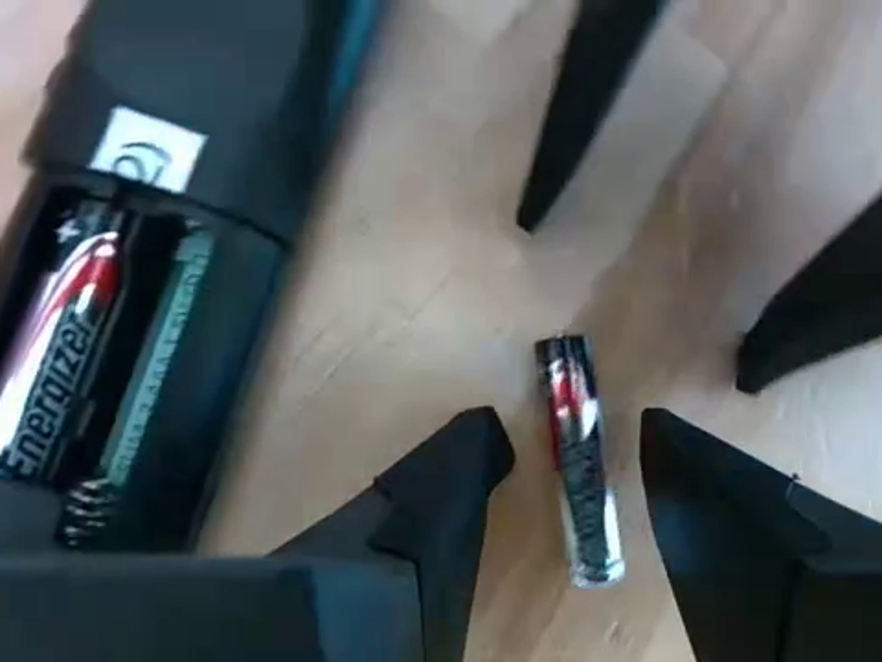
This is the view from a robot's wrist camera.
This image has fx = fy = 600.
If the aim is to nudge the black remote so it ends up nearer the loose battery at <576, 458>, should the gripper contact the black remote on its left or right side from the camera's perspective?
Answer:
left
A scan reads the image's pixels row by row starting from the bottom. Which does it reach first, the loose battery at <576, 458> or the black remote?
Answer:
the loose battery
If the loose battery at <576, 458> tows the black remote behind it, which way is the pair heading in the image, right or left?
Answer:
right
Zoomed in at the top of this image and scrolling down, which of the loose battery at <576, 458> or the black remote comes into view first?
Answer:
the black remote
